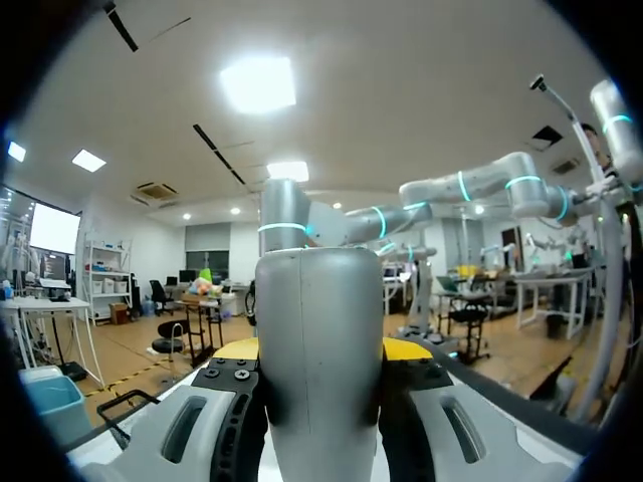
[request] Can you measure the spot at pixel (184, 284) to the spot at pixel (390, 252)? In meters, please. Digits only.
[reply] 5.39
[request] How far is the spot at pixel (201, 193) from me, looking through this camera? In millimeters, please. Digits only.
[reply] 3506
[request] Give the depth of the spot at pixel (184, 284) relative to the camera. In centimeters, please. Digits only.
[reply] 470
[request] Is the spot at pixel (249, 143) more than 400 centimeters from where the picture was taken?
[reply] no
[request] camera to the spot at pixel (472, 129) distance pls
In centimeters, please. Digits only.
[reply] 186
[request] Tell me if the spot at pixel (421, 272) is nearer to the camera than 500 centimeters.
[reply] yes
